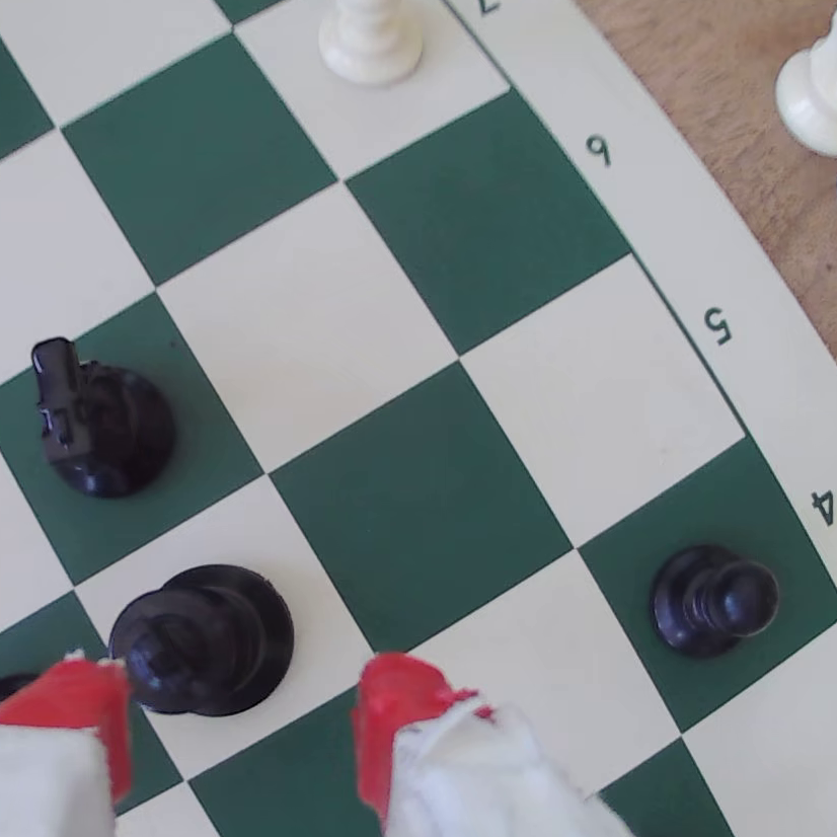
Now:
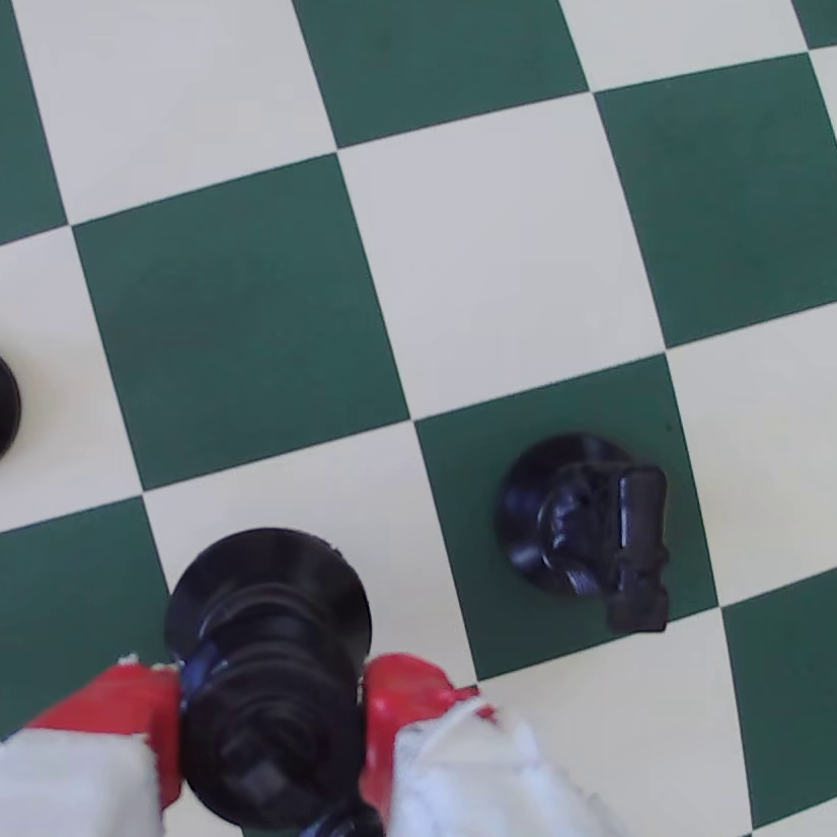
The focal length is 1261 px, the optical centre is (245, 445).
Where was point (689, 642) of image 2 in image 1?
[250, 512]
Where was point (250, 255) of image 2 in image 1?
out of view
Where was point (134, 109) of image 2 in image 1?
out of view
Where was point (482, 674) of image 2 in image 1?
[79, 581]
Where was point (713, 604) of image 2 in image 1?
[258, 472]
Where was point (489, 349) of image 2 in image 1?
[19, 333]
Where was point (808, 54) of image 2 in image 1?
[233, 31]
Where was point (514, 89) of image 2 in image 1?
[1, 146]
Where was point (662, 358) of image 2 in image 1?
[154, 295]
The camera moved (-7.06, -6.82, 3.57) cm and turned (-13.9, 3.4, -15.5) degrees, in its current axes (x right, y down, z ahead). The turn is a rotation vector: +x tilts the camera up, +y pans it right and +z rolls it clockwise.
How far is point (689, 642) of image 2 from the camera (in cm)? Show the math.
Same point in image 1: (250, 512)
Lens distortion: too large to triangulate
Estimated depth ~ 16.7 cm
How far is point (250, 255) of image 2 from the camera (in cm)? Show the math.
Same point in image 1: out of view, so can't triangulate
Estimated depth ~ 16.5 cm
